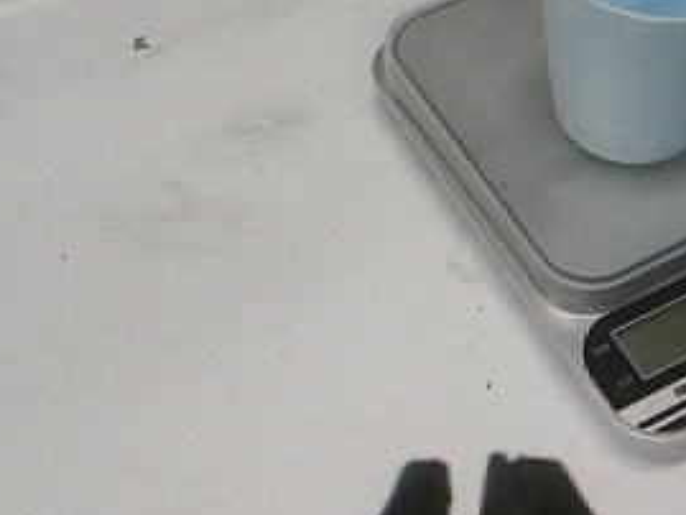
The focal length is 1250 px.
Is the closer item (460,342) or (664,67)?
(664,67)

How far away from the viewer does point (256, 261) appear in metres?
0.465

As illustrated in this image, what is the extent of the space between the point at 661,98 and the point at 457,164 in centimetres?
8.2

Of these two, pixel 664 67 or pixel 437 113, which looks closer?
pixel 664 67

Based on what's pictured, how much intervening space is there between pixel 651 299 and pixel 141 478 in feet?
0.587

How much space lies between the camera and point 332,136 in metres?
0.499

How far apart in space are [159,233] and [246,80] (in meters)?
0.081

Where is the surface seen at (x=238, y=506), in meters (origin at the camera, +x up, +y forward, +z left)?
(-0.080, 0.409, 0.033)

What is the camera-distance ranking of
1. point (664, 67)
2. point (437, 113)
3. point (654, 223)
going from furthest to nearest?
1. point (437, 113)
2. point (654, 223)
3. point (664, 67)

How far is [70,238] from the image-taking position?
478mm

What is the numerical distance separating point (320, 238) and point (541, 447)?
0.386 ft

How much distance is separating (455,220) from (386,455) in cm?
10.1

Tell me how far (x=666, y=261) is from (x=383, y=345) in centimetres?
10.3

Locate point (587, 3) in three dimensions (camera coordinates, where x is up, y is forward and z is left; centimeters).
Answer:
(7.5, 36.3, -7.2)

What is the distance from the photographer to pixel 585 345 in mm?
408

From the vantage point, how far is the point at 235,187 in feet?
1.597

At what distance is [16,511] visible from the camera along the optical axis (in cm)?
41.5

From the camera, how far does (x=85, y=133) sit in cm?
50.7

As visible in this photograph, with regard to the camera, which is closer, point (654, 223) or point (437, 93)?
point (654, 223)

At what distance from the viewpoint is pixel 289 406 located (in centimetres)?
42.9

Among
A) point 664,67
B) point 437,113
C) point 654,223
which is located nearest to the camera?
point 664,67

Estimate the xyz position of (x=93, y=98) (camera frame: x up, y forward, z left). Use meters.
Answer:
(0.064, 0.519, 0.099)

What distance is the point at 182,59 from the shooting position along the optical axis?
20.77 inches
